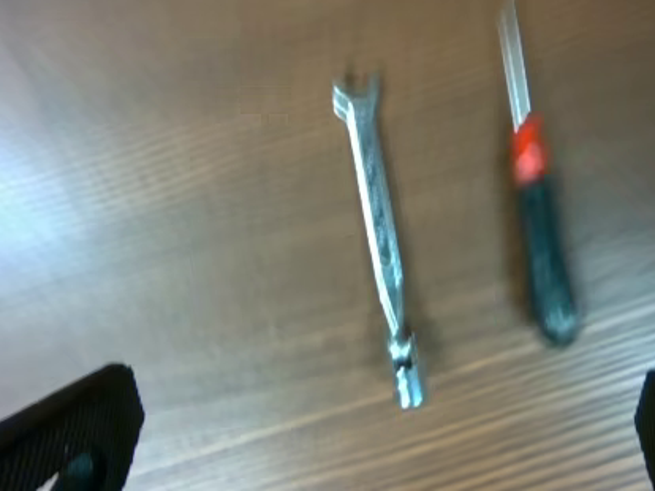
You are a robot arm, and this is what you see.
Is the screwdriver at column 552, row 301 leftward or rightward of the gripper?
right

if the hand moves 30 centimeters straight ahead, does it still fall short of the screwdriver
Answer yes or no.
No

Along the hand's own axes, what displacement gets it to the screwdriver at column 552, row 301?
Right by 7.0 centimeters, down by 5.7 centimeters and forward by 11.0 centimeters

